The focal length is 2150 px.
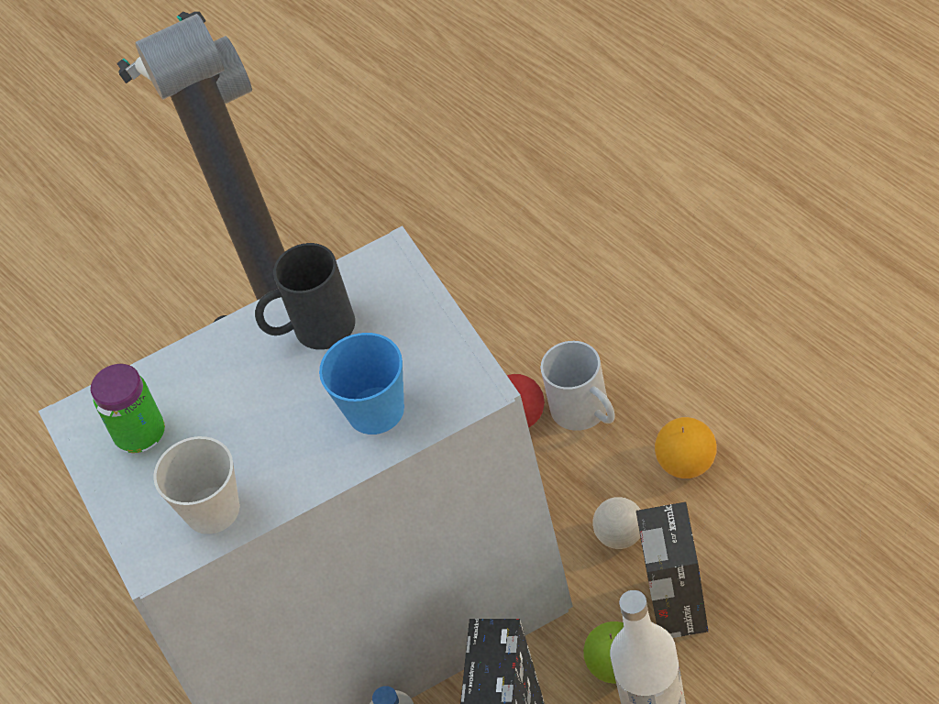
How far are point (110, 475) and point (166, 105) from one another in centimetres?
113.8

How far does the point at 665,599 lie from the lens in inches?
102.84

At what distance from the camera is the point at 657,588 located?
2.592m

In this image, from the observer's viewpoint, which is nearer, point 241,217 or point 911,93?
point 241,217

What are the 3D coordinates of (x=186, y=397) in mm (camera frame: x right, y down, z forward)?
(-322, 52, 2444)

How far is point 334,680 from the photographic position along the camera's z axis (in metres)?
2.585

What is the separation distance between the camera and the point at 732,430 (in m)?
2.861

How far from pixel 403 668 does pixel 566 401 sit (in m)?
0.439

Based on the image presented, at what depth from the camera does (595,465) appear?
9.394 ft

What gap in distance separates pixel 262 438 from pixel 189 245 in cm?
88.4

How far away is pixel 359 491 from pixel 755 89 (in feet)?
3.830

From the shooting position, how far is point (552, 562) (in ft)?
8.647

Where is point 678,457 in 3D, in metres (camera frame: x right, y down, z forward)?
(0.270, 0.137, 2.776)

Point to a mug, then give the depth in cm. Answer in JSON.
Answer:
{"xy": [576, 386], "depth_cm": 294.0}

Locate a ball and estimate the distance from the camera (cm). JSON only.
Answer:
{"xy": [616, 522], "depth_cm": 273.1}

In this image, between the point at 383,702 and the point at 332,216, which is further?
the point at 332,216

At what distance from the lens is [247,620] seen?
7.912 ft

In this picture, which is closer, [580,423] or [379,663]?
[379,663]

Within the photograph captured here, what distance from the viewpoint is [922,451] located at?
2.793m
